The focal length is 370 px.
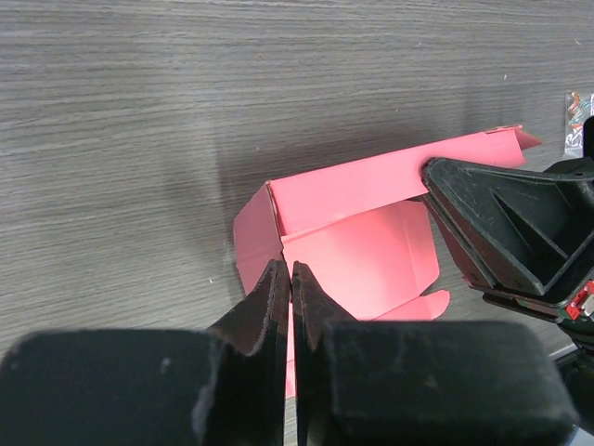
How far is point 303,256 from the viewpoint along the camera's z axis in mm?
242

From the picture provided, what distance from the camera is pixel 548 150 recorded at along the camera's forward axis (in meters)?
0.33

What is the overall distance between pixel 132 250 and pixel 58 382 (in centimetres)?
18.4

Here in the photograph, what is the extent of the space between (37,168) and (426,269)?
25.2cm

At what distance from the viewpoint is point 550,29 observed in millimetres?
304

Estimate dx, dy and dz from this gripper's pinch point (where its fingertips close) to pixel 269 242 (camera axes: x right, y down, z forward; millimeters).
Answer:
(-9, -10, 12)

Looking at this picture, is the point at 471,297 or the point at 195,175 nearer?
the point at 195,175

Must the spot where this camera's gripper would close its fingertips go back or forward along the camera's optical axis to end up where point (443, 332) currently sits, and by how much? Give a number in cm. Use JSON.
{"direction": "back", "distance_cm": 11.5}

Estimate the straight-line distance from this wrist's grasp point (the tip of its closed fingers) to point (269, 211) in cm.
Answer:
2.6

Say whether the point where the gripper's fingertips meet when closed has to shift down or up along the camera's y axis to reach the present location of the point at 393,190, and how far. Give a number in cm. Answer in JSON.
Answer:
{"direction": "up", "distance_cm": 3.4}

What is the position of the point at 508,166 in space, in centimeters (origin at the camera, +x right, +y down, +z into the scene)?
(11.1, -3.1, 19.1)

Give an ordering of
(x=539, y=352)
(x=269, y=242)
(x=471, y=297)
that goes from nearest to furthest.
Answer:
(x=539, y=352)
(x=269, y=242)
(x=471, y=297)

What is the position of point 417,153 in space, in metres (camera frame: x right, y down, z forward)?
(0.057, -0.034, 0.175)

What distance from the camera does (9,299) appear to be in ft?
0.59

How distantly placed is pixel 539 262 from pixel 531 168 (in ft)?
0.63

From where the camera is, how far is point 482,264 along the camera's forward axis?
18.8cm

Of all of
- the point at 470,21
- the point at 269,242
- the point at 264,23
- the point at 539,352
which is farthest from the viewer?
the point at 470,21

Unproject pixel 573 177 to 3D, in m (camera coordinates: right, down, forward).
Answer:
(0.138, -0.024, 0.181)

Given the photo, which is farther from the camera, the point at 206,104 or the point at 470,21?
the point at 470,21

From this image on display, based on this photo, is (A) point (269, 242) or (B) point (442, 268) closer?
(A) point (269, 242)

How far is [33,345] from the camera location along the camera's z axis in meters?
0.03

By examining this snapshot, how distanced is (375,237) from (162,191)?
0.14 meters

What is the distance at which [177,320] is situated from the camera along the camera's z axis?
0.719ft

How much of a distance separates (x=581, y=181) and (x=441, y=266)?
0.14 metres

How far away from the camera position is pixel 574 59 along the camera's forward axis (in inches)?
12.73

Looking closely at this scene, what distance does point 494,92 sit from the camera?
29.1 centimetres

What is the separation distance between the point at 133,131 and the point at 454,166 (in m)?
0.16
